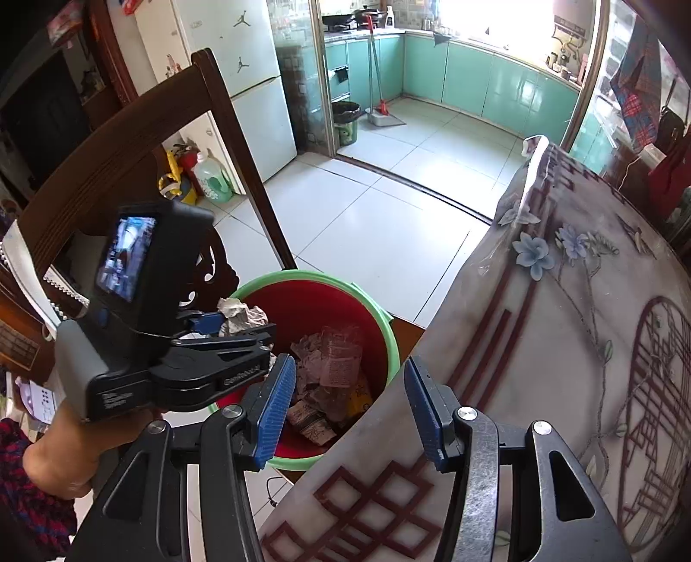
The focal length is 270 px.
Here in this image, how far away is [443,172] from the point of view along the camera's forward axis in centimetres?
145.2

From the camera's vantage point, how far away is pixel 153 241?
9.4 centimetres

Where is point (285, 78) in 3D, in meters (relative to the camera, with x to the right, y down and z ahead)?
(-0.382, -1.342, 1.243)

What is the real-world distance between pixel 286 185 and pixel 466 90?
1868 mm

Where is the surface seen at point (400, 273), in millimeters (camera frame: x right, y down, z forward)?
(229, -81, 1122)

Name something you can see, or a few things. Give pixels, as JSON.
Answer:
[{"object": "fridge", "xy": [242, 43]}]

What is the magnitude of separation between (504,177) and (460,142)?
0.468 meters

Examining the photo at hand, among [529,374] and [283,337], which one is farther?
[283,337]

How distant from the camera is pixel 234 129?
317mm

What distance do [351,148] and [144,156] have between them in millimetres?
1629

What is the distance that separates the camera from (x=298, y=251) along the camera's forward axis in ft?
4.001

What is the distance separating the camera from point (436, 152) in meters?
1.574

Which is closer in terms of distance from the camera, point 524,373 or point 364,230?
point 524,373

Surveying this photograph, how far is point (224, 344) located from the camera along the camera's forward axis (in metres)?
0.156

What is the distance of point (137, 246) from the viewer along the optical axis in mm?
97

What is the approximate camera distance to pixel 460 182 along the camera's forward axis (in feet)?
4.599

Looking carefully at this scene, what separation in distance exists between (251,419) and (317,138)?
1828 millimetres

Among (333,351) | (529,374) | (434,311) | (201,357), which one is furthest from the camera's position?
(434,311)
